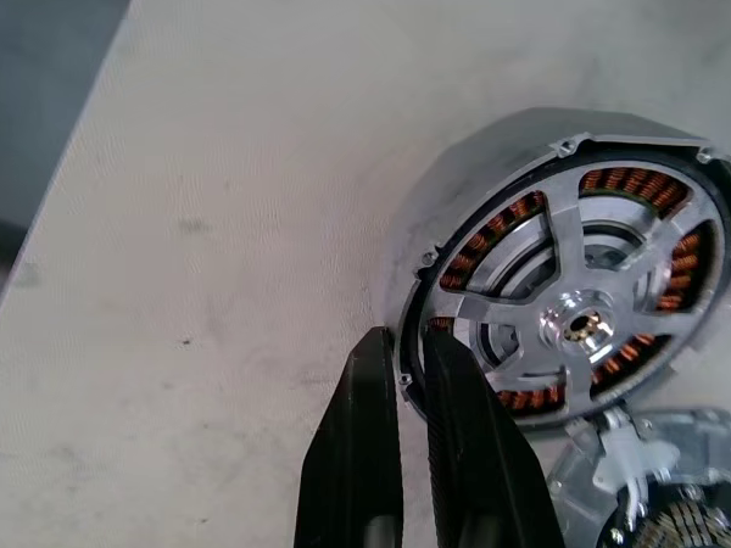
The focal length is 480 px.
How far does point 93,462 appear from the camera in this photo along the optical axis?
0.427 feet

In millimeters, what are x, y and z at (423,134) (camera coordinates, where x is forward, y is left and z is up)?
(131, -16, 38)

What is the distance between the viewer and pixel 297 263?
131 millimetres

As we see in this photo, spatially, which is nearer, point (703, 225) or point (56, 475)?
point (703, 225)

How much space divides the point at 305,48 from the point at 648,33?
0.331 ft

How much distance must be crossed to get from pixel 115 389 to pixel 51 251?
1.55 inches

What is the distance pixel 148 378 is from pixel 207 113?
7.1cm

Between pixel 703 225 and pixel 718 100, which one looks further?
pixel 718 100

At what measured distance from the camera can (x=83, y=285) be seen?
0.119m

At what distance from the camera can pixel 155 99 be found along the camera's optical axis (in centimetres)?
11.4

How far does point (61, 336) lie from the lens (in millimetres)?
121

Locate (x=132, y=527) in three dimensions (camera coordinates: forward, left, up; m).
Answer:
(0.137, 0.067, -0.073)

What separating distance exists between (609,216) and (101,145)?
117mm

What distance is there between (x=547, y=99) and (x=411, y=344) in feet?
0.277

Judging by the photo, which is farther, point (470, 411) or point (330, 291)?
point (330, 291)

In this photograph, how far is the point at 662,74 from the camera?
0.144 meters

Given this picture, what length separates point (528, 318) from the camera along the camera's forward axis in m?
0.103

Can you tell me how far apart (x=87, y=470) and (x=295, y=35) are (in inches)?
5.06

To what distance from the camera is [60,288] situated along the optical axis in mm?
118

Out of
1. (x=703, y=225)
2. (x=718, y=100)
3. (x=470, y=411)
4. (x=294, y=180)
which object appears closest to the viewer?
(x=470, y=411)

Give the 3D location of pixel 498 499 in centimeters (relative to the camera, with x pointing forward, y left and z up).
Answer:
(6.2, -1.7, -2.9)

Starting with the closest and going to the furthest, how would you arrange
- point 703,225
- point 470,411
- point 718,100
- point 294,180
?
point 470,411, point 703,225, point 294,180, point 718,100

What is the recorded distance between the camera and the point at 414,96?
0.128 metres
